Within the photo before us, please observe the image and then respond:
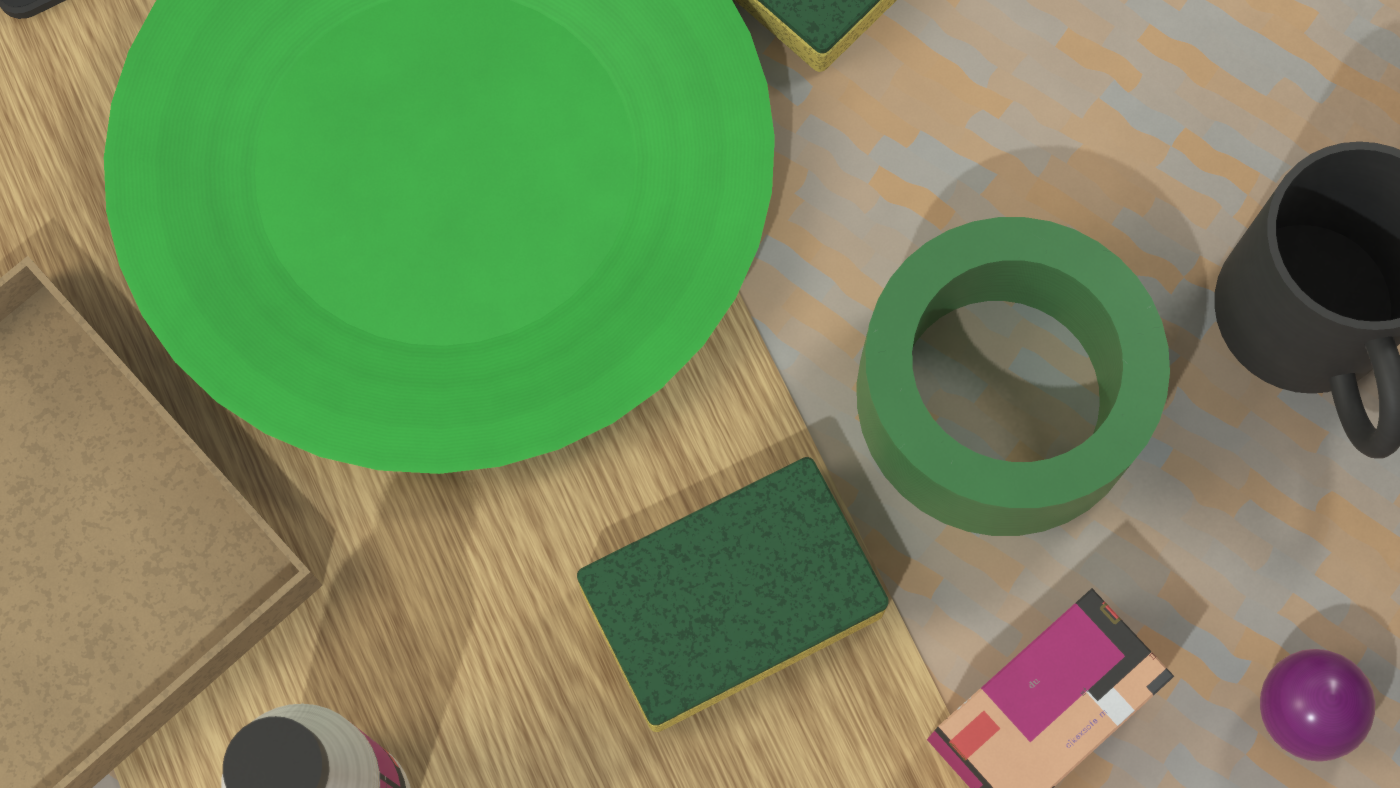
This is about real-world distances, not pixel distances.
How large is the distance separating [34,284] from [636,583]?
0.261 meters

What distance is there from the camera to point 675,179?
0.842 m

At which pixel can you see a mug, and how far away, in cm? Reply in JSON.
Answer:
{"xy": [1338, 272], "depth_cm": 83.8}

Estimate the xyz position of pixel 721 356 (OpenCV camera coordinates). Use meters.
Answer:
(0.008, -0.014, 0.832)

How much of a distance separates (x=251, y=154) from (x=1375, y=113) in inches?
17.44

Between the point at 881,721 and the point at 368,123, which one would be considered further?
the point at 368,123

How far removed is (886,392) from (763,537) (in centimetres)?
6.9

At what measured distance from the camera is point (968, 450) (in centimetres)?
77.4

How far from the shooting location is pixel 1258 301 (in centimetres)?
78.5

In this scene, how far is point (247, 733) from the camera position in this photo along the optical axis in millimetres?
656

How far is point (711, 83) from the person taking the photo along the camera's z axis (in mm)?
846

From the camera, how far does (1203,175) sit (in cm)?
85.3

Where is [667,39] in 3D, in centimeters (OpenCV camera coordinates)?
(-1.3, -13.9, 85.4)

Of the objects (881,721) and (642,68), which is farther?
(642,68)

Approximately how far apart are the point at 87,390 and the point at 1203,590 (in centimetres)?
42.7

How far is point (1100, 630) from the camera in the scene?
0.761 metres

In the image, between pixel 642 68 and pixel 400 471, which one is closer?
pixel 400 471

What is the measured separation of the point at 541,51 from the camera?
86.2 cm
